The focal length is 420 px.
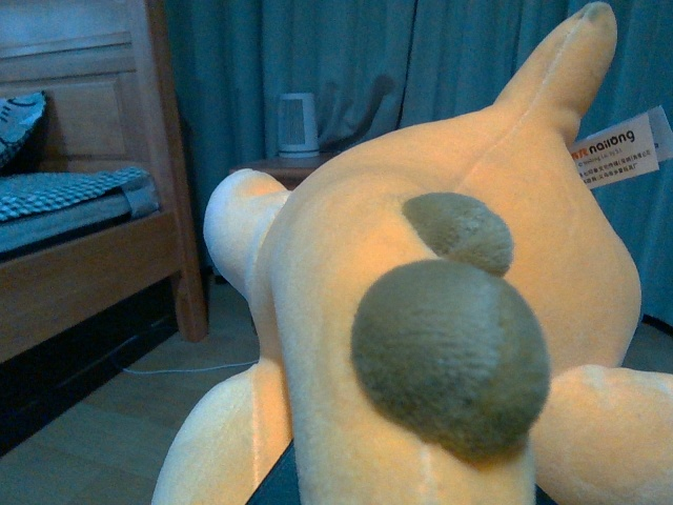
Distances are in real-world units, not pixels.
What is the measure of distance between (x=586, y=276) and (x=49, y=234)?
942 mm

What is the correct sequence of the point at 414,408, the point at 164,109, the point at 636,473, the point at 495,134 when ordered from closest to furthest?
1. the point at 414,408
2. the point at 636,473
3. the point at 495,134
4. the point at 164,109

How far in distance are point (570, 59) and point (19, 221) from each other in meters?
0.918

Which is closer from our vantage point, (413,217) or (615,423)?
(413,217)

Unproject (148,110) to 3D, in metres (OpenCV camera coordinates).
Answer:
(-0.432, -0.337, 0.958)

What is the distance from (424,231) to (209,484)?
8.2 centimetres

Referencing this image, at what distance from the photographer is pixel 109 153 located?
107.5cm

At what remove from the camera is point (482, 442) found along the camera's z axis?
4.8cm

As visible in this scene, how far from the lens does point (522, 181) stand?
0.405ft

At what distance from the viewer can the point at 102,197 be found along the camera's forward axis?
0.922 metres

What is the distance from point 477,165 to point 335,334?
0.085 metres

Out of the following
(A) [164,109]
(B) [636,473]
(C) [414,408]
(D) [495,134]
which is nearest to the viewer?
(C) [414,408]

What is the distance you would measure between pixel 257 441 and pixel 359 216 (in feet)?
0.222

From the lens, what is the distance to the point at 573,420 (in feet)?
0.338

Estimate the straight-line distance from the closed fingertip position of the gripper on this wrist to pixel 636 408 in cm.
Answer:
6.7

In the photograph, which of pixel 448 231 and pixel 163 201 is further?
pixel 163 201

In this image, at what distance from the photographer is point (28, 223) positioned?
2.558 feet

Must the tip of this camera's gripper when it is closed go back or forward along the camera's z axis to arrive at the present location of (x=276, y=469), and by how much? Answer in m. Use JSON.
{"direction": "back", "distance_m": 0.033}

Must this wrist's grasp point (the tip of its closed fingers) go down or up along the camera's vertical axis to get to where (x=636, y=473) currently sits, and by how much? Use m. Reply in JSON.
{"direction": "down", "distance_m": 0.027}

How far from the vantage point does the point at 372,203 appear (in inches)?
2.83

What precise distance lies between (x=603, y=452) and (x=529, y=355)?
75 millimetres

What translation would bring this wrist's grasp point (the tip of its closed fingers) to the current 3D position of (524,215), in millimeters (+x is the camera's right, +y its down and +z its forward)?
(45, -34, 18)

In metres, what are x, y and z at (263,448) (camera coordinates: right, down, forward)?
(-0.018, 0.047, 0.103)

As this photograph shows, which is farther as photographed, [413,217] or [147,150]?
[147,150]

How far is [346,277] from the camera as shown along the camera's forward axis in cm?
6.0

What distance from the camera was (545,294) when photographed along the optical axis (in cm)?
11.4

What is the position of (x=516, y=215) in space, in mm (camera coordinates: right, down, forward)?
(51, -12, 118)
